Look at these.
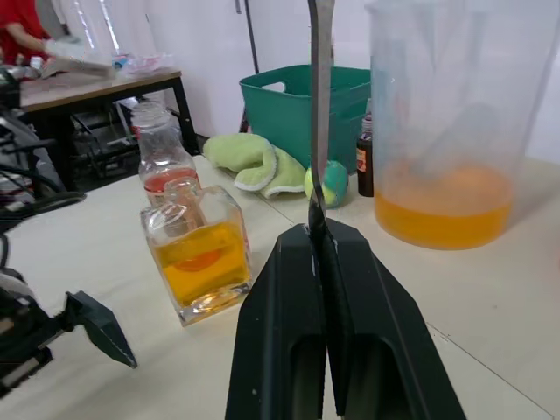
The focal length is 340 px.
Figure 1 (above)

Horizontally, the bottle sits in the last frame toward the left.
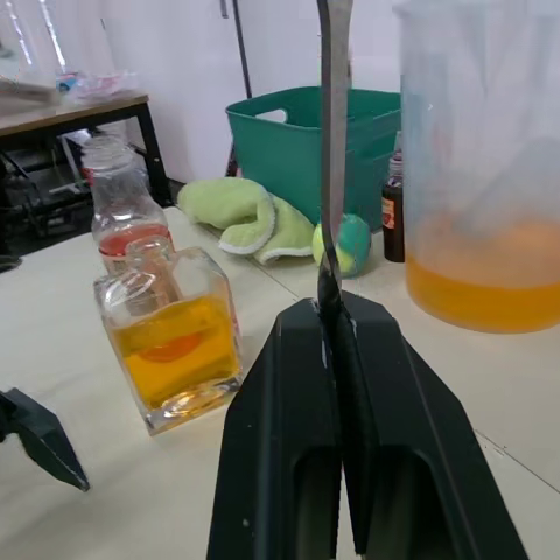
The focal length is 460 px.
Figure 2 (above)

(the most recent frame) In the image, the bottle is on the left.
